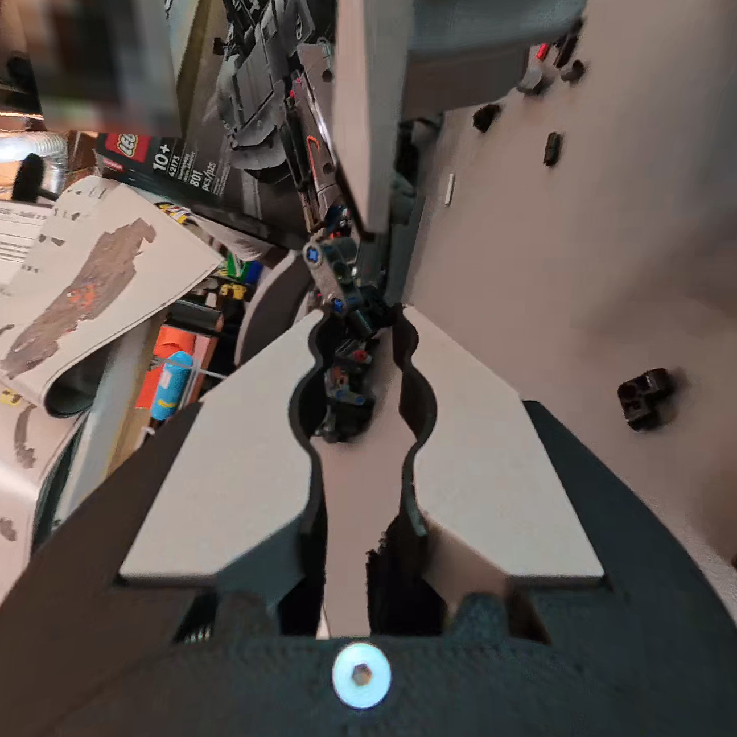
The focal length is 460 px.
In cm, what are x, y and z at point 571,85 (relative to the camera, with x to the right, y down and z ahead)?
(10.4, -14.6, 23.2)

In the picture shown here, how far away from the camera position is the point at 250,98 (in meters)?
0.498

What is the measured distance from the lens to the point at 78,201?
517 mm

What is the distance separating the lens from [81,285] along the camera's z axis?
46.6 cm

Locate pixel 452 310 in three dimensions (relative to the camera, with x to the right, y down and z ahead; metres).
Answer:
(0.050, -0.035, 0.273)

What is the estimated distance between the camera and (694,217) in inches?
6.19

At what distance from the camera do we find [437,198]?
32.6cm

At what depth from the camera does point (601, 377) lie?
0.565 feet

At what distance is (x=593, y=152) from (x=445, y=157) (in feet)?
0.490

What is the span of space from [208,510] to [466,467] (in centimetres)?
4.3

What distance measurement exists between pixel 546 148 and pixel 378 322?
6.32 inches

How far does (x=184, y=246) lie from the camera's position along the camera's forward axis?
0.447 metres

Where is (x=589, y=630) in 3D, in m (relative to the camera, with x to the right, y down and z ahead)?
(0.027, 0.032, 0.058)

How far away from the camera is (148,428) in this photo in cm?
224.6

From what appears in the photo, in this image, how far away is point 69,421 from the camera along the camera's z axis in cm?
42.2
